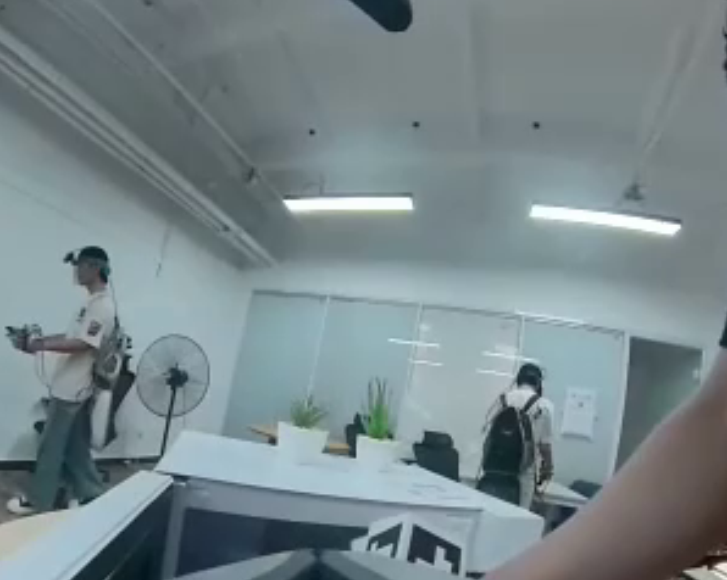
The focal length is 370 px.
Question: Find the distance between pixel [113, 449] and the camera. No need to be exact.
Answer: 296cm, roughly.

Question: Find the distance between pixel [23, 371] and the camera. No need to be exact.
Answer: 222cm, roughly.

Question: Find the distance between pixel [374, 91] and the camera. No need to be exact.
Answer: 339cm, roughly.

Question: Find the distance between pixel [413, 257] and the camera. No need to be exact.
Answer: 463cm, roughly.

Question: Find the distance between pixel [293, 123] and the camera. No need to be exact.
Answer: 395cm, roughly.

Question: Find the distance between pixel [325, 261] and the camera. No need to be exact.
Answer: 496cm, roughly.

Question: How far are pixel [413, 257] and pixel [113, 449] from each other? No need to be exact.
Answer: Somewhere around 405cm.

